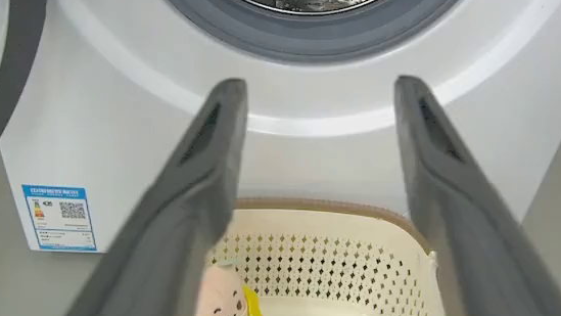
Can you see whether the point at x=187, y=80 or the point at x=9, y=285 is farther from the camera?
The point at x=9, y=285.
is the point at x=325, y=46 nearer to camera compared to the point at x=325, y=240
Yep.
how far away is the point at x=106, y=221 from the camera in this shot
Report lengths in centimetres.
62.1 centimetres.
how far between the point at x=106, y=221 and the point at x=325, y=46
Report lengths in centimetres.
33.1 centimetres.
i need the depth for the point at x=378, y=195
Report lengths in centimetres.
59.1 centimetres.
